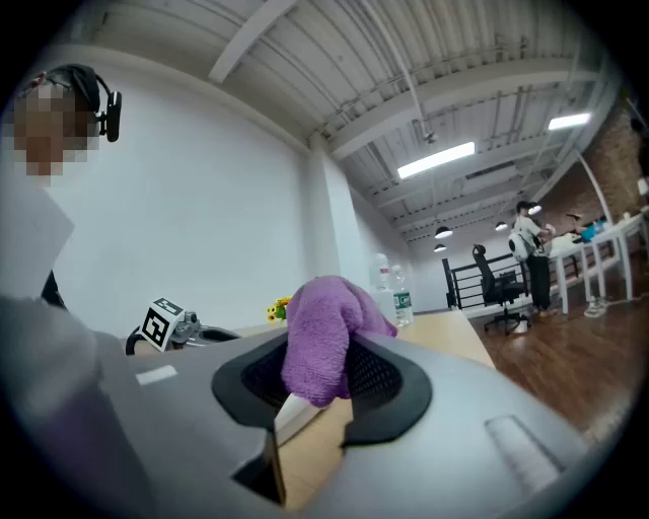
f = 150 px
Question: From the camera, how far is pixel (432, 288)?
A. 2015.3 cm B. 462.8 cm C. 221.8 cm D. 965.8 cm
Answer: B.

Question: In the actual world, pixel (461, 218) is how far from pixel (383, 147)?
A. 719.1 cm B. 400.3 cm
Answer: B.

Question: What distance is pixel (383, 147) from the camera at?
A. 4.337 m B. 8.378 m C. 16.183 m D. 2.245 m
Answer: D.

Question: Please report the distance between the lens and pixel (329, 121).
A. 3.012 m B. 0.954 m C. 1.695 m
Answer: C.

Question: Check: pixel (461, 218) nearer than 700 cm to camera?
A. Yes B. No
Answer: A.

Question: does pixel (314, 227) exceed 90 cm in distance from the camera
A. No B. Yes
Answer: B.

